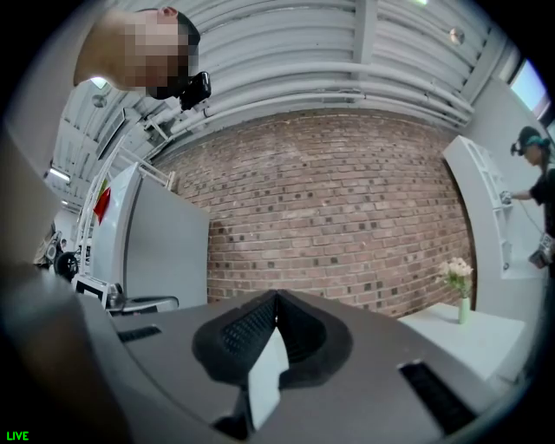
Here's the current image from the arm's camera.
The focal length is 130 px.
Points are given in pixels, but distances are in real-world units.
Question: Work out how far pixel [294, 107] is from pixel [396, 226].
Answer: 56 inches

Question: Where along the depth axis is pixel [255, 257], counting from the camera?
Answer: 31 inches

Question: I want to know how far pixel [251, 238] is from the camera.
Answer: 32 inches

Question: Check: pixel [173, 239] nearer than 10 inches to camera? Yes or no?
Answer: no

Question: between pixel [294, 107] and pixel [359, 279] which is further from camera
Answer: pixel [294, 107]

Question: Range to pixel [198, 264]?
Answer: 27 inches

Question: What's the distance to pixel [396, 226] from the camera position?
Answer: 26 inches

